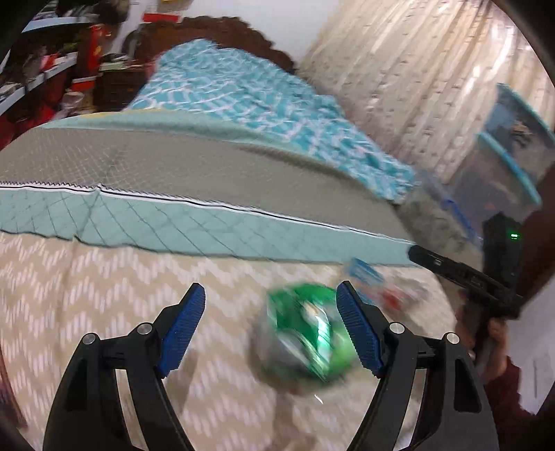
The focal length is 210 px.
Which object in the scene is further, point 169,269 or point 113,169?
point 113,169

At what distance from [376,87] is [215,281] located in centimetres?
185.5

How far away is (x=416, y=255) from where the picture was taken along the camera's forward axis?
20.1 cm

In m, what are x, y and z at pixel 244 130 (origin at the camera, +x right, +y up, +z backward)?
(-0.070, 0.250, -0.471)

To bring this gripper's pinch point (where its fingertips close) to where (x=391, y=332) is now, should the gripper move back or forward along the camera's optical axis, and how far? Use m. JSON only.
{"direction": "back", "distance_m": 0.061}

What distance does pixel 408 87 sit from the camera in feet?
3.465

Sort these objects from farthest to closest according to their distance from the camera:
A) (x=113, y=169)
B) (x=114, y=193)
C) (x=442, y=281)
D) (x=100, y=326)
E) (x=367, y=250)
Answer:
(x=442, y=281)
(x=367, y=250)
(x=113, y=169)
(x=114, y=193)
(x=100, y=326)

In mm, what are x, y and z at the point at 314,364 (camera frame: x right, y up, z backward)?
(30, -95, -131)

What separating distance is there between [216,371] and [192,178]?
0.871 ft

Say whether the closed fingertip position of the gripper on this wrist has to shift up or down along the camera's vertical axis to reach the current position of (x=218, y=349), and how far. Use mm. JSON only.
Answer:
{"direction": "down", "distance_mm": 65}

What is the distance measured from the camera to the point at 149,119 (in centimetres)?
37.0

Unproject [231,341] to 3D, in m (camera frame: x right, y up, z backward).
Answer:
(-0.037, -0.096, -0.171)

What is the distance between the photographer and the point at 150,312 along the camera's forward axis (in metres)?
0.151

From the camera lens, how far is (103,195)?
0.200 metres

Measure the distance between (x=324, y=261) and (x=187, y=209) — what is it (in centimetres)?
20.4

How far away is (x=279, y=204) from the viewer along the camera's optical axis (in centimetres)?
35.5

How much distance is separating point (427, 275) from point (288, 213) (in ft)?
1.352

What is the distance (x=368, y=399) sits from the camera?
173 millimetres

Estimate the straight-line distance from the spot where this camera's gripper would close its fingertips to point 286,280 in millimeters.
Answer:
124

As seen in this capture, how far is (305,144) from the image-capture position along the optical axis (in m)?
0.609

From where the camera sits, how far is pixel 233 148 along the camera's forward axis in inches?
17.10

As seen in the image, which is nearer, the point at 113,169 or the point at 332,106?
the point at 113,169

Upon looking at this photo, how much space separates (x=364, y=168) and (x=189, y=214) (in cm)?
74.2

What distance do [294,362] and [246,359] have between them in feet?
0.168

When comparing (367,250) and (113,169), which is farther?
(367,250)

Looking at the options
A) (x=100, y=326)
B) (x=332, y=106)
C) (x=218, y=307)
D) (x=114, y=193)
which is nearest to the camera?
(x=100, y=326)

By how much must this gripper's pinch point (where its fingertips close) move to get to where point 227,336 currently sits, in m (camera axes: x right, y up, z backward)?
(-0.040, -0.057, -0.042)
